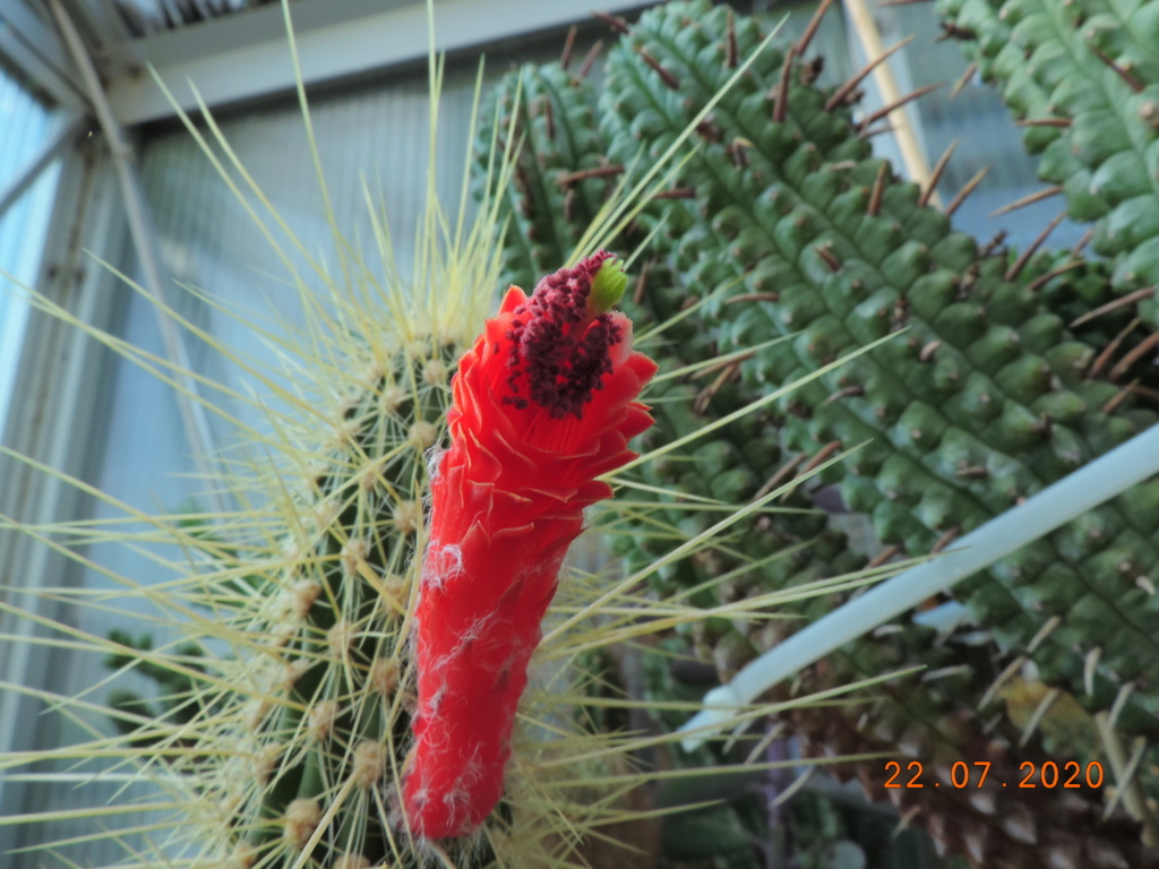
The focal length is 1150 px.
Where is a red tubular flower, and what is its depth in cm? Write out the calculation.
Pixel: (511, 521)
Endpoints: (427, 835), (584, 260)
Size in pixels = √((584 − 427)² + (835 − 260)²) = 596 px
Actual size ≈ 6.4 cm
Depth = focal length × actual size / size in pixels = 1150 × 6.4 / 596 = 12.3 cm
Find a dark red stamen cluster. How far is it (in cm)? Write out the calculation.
Pixel: (561, 343)
Endpoints: (544, 409), (584, 259)
Size in pixels = √((584 − 544)² + (409 − 259)²) = 155 px
Actual size ≈ 1.6 cm
Depth = focal length × actual size / size in pixels = 1150 × 1.6 / 155 = 11.9 cm
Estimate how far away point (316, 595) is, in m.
0.158
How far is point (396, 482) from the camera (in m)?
0.166
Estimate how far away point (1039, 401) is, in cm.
18.4
